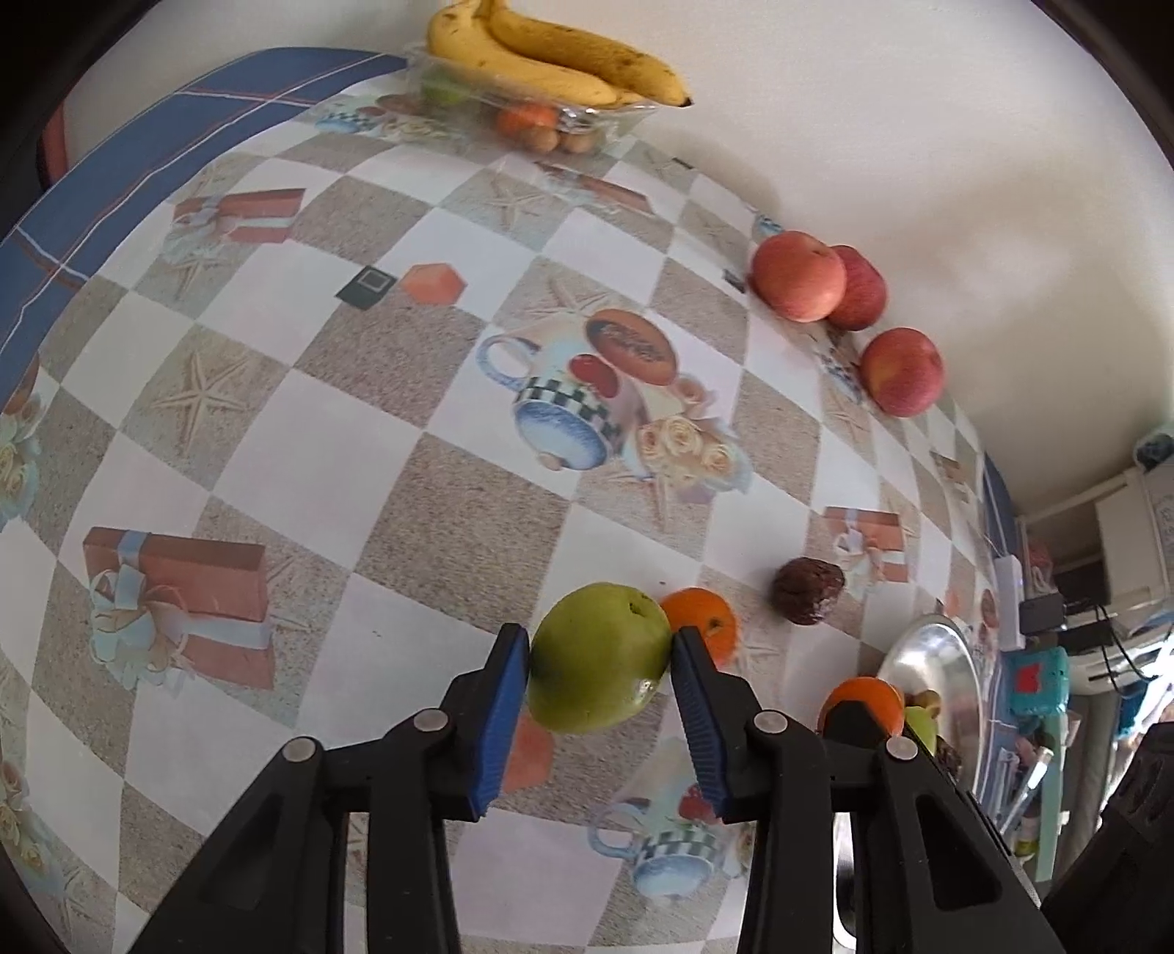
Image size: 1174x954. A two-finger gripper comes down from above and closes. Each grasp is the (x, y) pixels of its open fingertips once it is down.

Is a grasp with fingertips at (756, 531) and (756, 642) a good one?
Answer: No

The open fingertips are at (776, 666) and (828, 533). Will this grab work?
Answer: Yes

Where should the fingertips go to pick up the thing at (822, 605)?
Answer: [[803, 545], [803, 646]]

